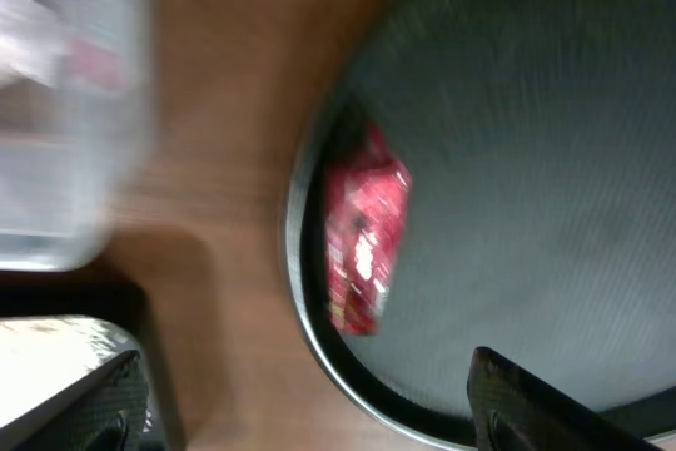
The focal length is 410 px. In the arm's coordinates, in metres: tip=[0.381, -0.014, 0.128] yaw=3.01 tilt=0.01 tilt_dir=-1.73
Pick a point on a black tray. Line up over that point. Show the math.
Black tray: at (536, 99)
Spot straight below the gripper: (309, 186)
Error right in the picture: about 0.111 m
Error up in the picture: about 0.043 m
Picture right, in the arm's axes = (cos(yaw), sin(yaw)) = (cos(3.01), sin(3.01)) = (-0.991, 0.131)
Picture up, in the arm's axes = (-sin(yaw), cos(yaw)) = (-0.131, -0.991)
Move = error right * picture right + error up * picture up = 0.111 * (-0.991, 0.131) + 0.043 * (-0.131, -0.991) = (-0.116, -0.028) m
Target = tip + move = (0.381, -0.014) + (-0.116, -0.028) = (0.265, -0.042) m
Length of the move = sqrt((-0.116)^2 + (-0.028)^2) = 0.119 m
Lined up to begin with (within 0.02 m)? 0.119 >= 0.02, so no
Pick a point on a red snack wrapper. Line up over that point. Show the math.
Red snack wrapper: at (368, 183)
Spot straight below the gripper: (309, 186)
Error right in the picture: about 0.027 m
Error up in the picture: about 0.011 m
Picture right, in the arm's axes = (cos(yaw), sin(yaw)) = (cos(3.01), sin(3.01)) = (-0.991, 0.131)
Picture up, in the arm's axes = (-sin(yaw), cos(yaw)) = (-0.131, -0.991)
Move = error right * picture right + error up * picture up = 0.027 * (-0.991, 0.131) + 0.011 * (-0.131, -0.991) = (-0.028, -0.007) m
Target = tip + move = (0.381, -0.014) + (-0.028, -0.007) = (0.353, -0.021) m
Length of the move = sqrt((-0.028)^2 + (-0.007)^2) = 0.029 m
Lined up to begin with (within 0.02 m)? 0.029 >= 0.02, so no
